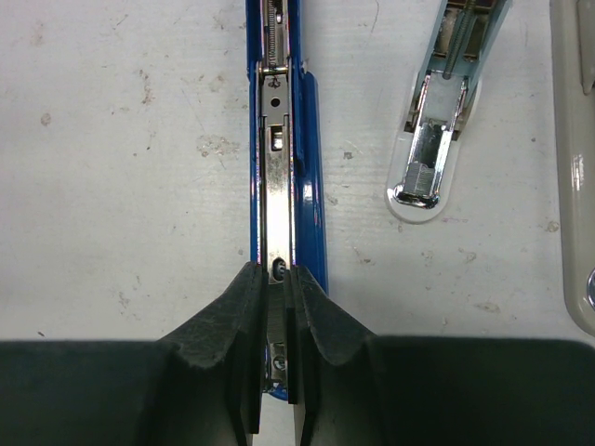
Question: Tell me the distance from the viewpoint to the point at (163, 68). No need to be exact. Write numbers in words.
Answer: twenty-one centimetres

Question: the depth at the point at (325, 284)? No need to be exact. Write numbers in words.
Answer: nineteen centimetres

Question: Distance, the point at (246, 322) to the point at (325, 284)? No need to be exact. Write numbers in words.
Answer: ten centimetres

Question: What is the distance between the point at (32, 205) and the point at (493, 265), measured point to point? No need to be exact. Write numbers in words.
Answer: twenty-four centimetres

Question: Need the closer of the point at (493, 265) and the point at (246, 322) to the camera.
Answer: the point at (246, 322)

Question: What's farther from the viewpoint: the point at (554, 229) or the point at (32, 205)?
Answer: the point at (32, 205)

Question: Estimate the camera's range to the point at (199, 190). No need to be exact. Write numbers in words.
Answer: twenty centimetres

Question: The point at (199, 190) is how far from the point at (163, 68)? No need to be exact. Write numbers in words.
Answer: seven centimetres

